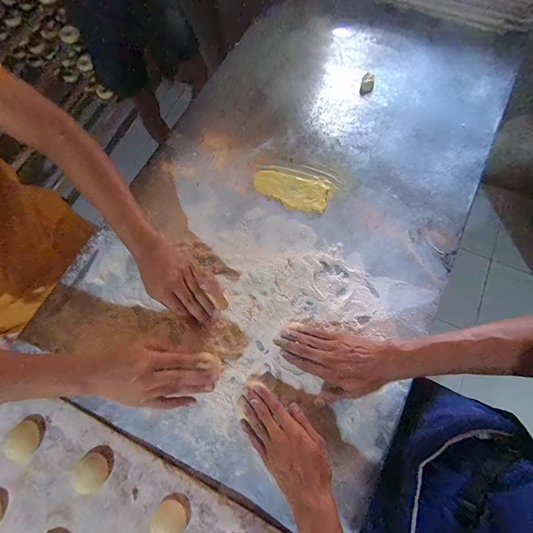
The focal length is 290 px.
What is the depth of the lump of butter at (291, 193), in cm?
57.1
